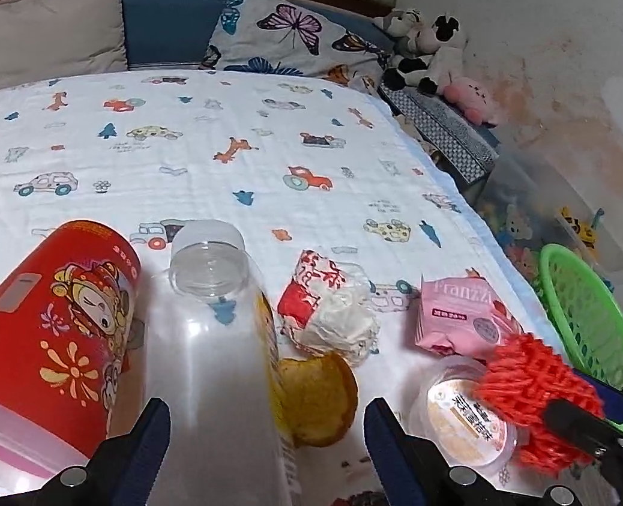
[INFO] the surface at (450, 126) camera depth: 109.3cm
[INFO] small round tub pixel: (464, 419)
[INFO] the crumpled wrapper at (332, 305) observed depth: 16.6cm
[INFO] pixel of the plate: not in frame
